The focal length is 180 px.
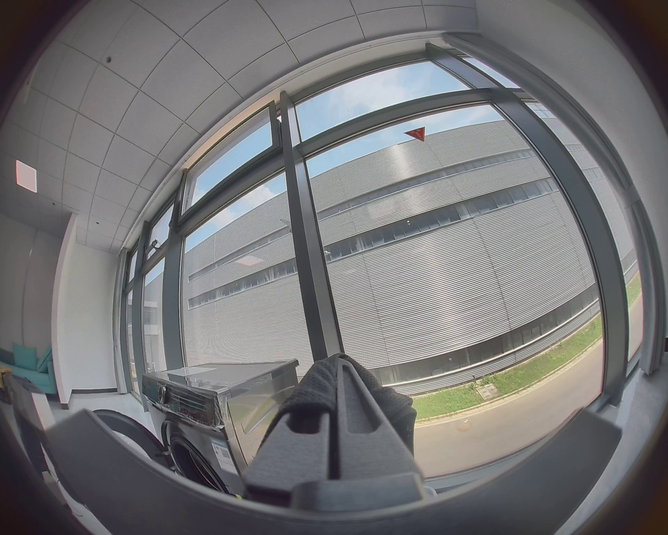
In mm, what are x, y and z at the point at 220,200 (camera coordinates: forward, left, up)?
(1270, 912, 534)

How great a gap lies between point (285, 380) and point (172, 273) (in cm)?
165.0

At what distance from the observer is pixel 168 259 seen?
139.6 centimetres

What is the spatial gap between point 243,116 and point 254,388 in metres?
2.04

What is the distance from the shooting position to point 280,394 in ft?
1.62

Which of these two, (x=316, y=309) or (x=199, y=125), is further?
(x=199, y=125)

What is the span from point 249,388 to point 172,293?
5.183 ft

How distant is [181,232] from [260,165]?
3.864 feet

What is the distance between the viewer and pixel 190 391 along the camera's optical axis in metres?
0.35

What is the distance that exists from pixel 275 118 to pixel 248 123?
0.43 metres

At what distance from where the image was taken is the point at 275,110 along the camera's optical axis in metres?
1.16

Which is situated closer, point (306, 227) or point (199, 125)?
point (306, 227)

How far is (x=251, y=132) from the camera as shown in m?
1.38

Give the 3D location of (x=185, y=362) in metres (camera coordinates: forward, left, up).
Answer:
(1.174, 1.271, -0.829)

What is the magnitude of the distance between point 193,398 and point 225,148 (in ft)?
6.77

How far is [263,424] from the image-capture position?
388 mm

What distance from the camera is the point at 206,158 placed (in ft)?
5.09

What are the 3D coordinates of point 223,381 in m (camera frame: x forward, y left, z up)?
(0.413, 0.315, -0.331)

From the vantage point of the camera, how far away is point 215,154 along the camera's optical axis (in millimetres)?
1535

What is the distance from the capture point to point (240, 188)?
1197 mm
